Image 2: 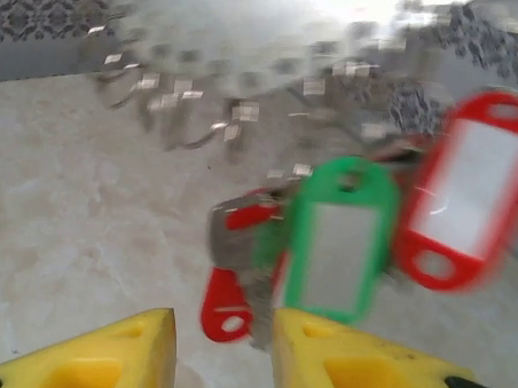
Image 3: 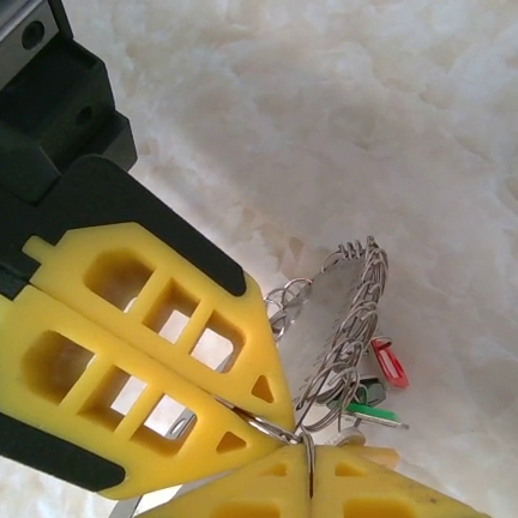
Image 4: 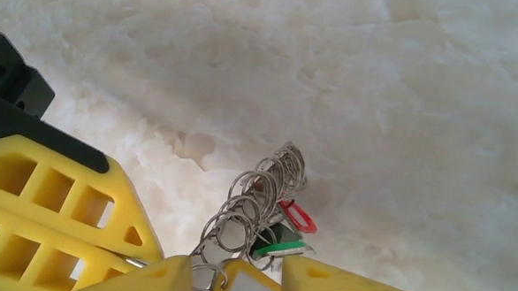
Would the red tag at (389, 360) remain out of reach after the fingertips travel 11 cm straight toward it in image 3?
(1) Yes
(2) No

1

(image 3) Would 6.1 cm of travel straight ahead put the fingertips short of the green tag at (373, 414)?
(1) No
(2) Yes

2

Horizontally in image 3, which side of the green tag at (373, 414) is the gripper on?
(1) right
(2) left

2

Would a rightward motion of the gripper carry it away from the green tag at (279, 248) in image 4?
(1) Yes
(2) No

2

